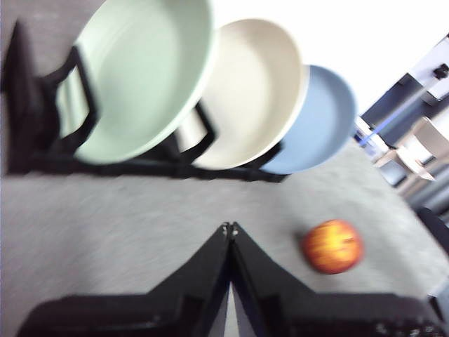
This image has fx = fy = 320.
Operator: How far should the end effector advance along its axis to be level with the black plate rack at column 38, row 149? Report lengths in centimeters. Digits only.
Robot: 16.1
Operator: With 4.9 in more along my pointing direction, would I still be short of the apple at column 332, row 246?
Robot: Yes.
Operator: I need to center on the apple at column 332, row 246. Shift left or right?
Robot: right
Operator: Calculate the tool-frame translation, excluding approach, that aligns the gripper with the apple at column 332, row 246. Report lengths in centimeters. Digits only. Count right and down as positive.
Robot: 13.6, 17.2
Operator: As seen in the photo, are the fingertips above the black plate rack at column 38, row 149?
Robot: No.
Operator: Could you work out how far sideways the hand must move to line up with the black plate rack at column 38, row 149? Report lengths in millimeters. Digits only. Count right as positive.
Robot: -172
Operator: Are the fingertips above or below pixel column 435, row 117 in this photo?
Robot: Below.
